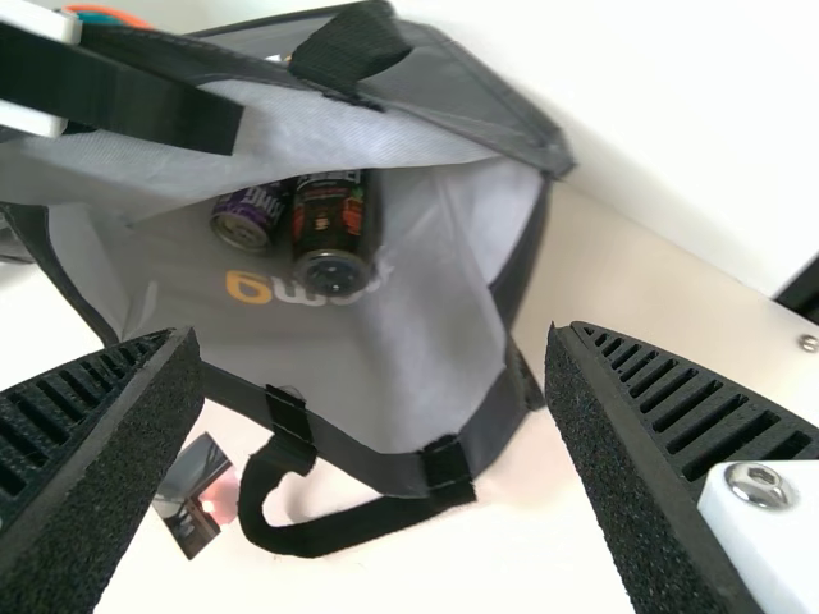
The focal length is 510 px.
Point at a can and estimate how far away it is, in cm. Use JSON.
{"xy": [337, 207], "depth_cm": 40.4}
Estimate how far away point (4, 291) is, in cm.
47.6
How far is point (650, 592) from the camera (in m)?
0.07
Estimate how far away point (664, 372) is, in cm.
9.2
